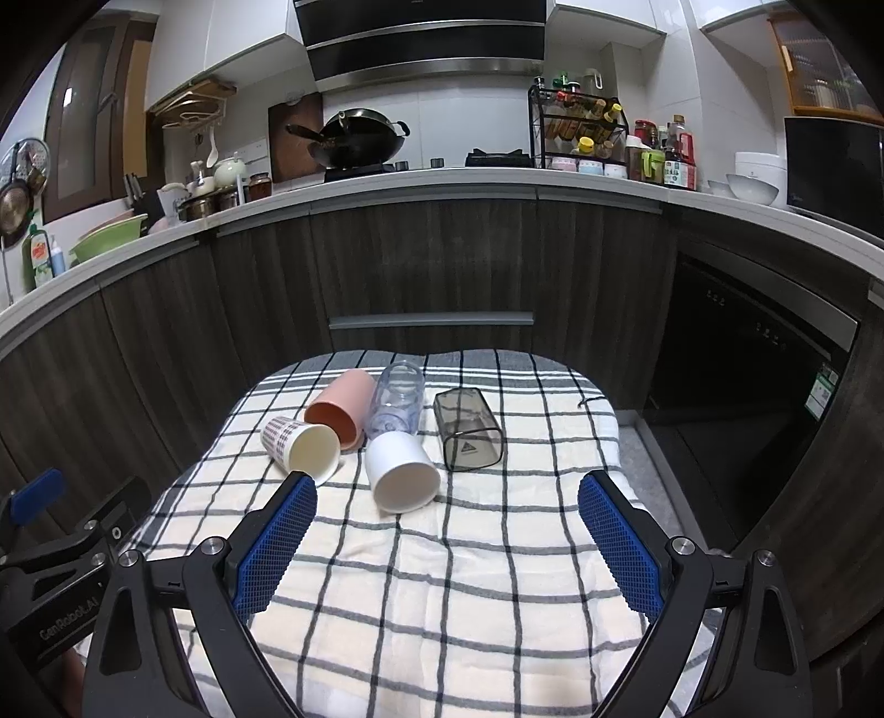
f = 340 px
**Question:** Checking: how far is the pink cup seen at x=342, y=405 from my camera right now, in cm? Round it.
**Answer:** 38 cm, roughly.

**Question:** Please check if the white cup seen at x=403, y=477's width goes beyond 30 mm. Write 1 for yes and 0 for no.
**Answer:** 1

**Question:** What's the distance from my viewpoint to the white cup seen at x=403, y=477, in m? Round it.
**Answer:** 0.30 m from the camera.

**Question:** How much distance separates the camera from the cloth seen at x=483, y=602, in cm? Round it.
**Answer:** About 24 cm from the camera.

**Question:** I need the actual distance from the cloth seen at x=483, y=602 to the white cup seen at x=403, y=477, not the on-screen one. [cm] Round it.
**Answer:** I get 14 cm.

